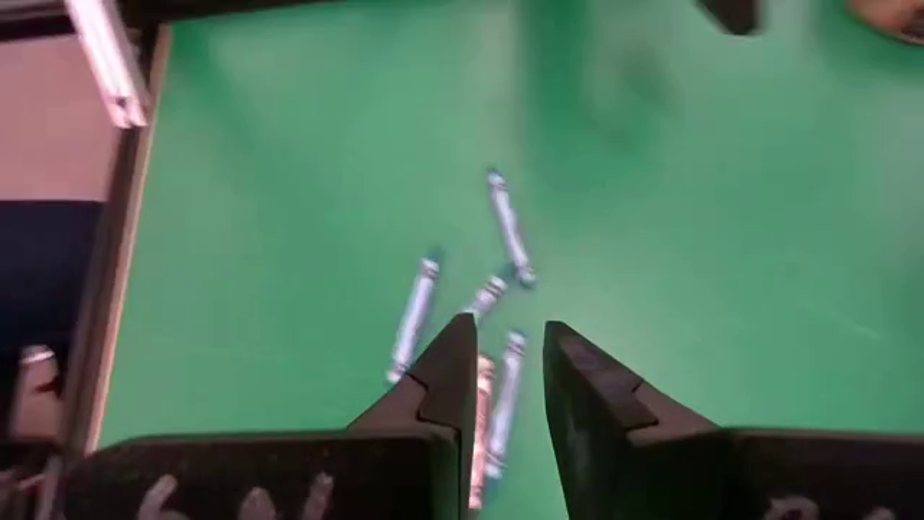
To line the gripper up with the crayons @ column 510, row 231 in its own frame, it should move 1.8 cm right and 3.2 cm down.
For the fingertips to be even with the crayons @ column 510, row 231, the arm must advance 19.2 cm.
